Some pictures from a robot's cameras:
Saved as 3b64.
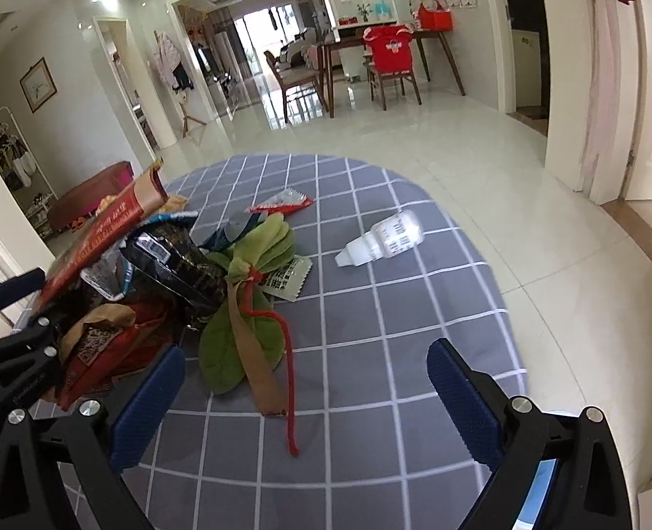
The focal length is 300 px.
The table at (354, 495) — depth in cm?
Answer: It's roughly 10.4 centimeters from the lens.
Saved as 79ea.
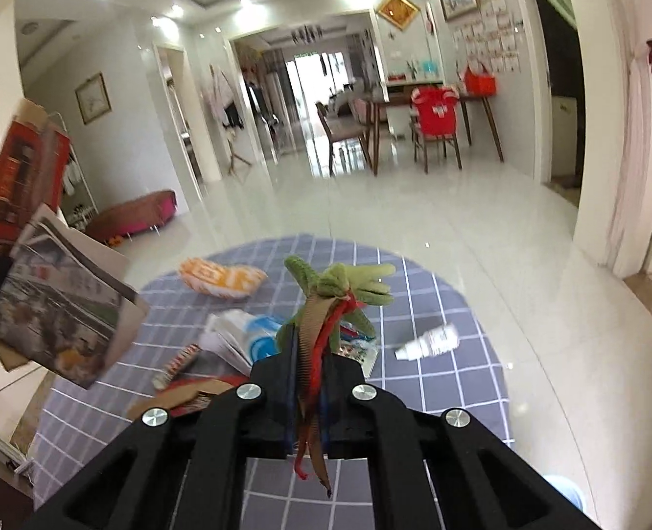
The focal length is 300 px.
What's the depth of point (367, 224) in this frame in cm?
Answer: Somewhere near 200.4 centimeters.
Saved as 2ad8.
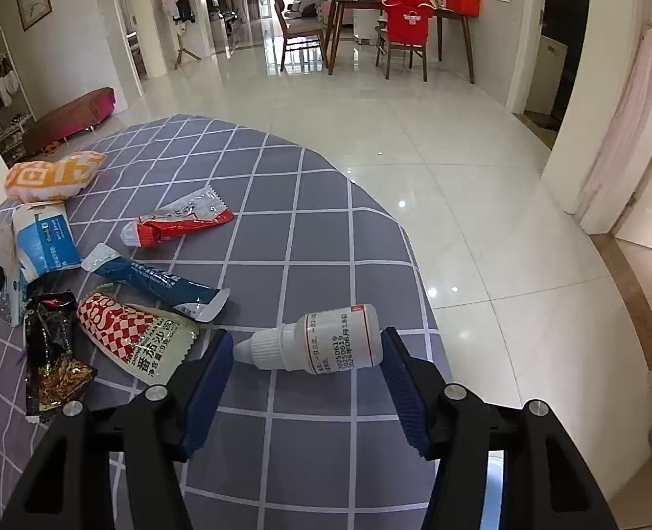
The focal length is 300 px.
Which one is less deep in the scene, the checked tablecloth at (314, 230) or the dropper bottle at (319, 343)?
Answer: The dropper bottle is closer to the camera.
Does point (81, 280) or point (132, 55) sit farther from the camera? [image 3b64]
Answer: Probably point (132, 55).
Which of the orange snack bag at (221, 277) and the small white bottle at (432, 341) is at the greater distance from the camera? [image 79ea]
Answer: The orange snack bag is the farther one.
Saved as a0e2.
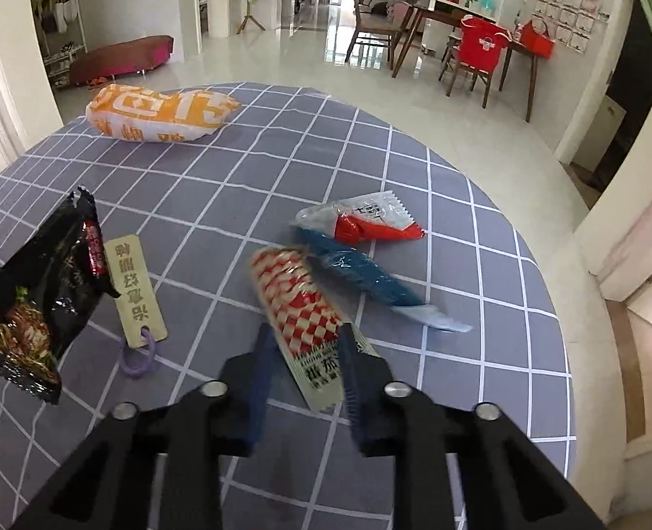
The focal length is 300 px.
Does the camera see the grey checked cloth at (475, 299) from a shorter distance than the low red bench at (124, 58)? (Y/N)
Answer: Y
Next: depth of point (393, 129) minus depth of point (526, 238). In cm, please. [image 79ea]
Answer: Point (393, 129) sits 247.7 centimeters further back.
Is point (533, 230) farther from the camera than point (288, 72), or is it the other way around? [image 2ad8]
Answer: Point (288, 72).
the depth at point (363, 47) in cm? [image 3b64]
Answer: That's 316.0 centimeters.
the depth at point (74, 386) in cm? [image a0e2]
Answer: Depth: 9.1 centimeters.
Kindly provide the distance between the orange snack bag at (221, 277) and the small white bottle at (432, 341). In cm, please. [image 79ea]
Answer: It's about 26.8 centimeters.
